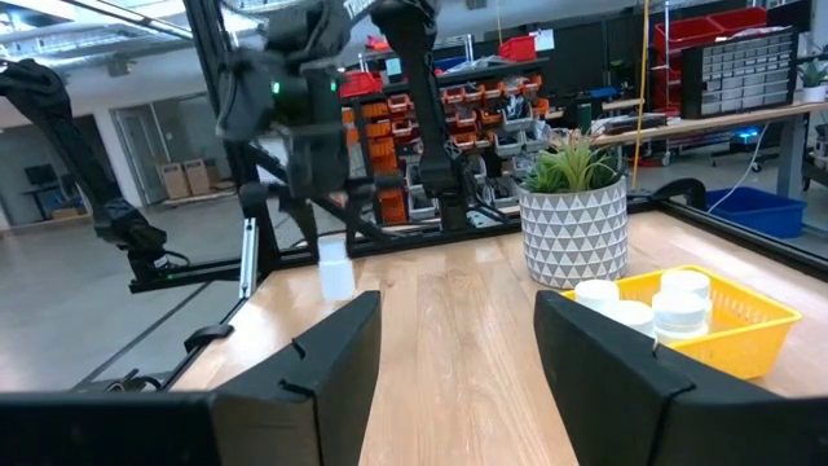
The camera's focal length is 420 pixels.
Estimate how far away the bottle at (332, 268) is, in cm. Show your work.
Physical size ≈ 4.4 cm
Edges: (318, 270), (352, 267)
Apparent size = √((352 − 318)² + (270 − 267)²) = 34 px
Distance from the camera = focal length × physical size ÷ apparent size = 420 × 4.4 ÷ 34 = 54.4 cm
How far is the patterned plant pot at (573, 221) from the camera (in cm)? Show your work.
Physical size ≈ 12.4 cm
Edges: (524, 239), (626, 230)
Apparent size = √((626 − 524)² + (239 − 230)²) = 102 px
Distance from the camera = focal length × physical size ÷ apparent size = 420 × 12.4 ÷ 102 = 51.1 cm
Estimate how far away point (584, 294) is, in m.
0.354
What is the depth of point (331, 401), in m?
0.065
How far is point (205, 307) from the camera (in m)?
2.795
